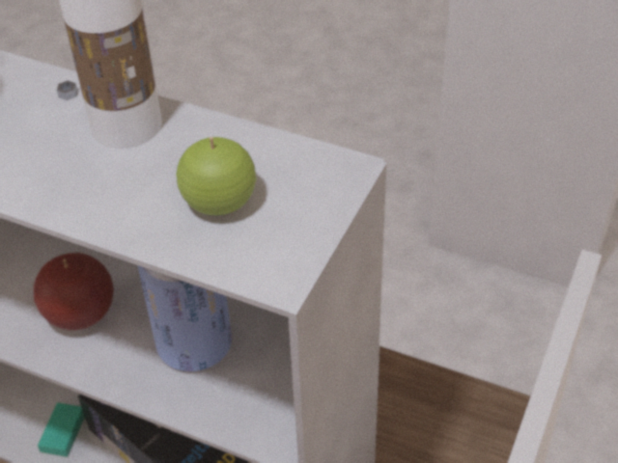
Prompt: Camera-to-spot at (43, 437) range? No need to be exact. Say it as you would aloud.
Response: one thousand one hundred forty-six millimetres

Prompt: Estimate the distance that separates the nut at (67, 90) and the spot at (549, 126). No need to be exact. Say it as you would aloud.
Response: one thousand four hundred seventy-two millimetres

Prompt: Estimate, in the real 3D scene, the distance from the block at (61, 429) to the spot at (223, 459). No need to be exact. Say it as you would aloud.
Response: two hundred seventeen millimetres

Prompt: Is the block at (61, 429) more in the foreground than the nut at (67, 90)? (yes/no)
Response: no

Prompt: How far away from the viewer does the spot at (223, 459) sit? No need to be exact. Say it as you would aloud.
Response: one thousand sixty millimetres

